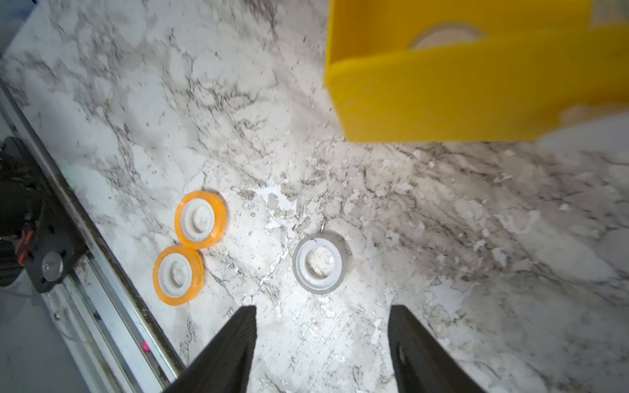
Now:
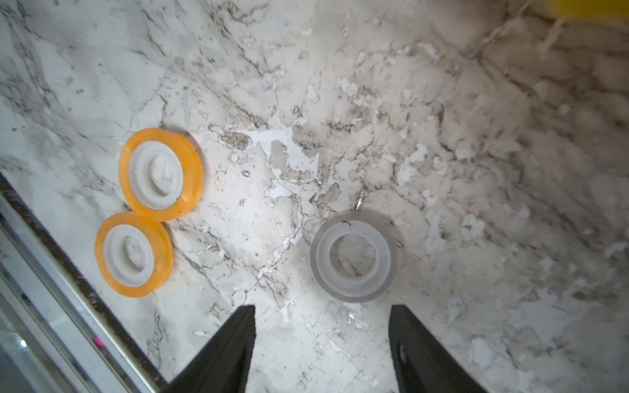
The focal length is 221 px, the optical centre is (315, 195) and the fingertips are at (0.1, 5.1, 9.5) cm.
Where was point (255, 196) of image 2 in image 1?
[258, 228]
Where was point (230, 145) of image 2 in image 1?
[243, 198]
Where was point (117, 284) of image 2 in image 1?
[165, 296]
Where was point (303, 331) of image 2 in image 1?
[291, 323]
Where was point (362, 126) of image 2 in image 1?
[321, 181]
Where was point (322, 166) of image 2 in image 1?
[299, 206]
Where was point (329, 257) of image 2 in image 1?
[304, 265]
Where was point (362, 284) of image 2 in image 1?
[326, 282]
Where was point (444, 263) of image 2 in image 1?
[378, 263]
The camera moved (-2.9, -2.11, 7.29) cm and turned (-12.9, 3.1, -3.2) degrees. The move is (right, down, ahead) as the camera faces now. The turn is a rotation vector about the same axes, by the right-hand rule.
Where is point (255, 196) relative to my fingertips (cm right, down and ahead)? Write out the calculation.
Same point in image 1: (258, 228)
Lens distortion: small, but non-square pixels can throw off triangulation
Depth by eye ~ 13.3 cm
Right of the camera = (x - centre x) * depth / focal length = (255 - 315) * 13.3 / 221 = -3.6 cm
Down from the camera = (y - centre y) * depth / focal length = (196 - 195) * 13.3 / 221 = 0.1 cm
From the fingertips = (right, down, depth) - fingertips = (-3.6, 0.1, 13.3) - (0.1, 5.1, 9.5) = (-3.7, -5.0, 3.8) cm
Between the fingers? no
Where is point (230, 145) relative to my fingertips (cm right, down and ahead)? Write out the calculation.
Same point in image 1: (243, 198)
Lens distortion: small
Corrected for the turn = (243, 198) rotated by (12.9, -3.1, 3.2) degrees = (229, 142)
Shift in y = 142 - 145 = -3 px, too small to triangulate
Depth by eye ~ 13.3 cm
Right of the camera ~ -5.2 cm
Down from the camera ~ -2.8 cm
From the fingertips = (right, down, depth) - fingertips = (-5.2, -2.8, 13.3) - (0.1, 5.1, 9.5) = (-5.3, -7.9, 3.8) cm
Between the fingers? no
